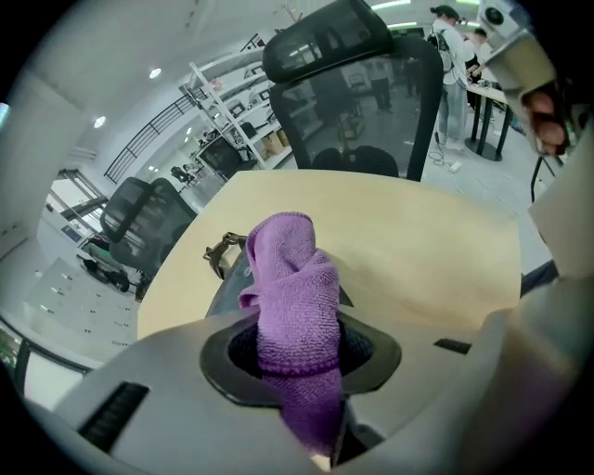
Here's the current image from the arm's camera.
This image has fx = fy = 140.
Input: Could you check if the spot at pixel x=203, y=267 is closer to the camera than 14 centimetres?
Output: No
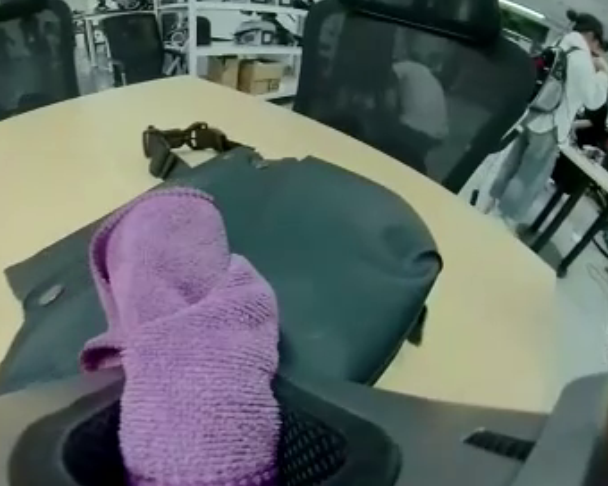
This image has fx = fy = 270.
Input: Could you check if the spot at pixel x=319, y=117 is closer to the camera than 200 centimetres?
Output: Yes
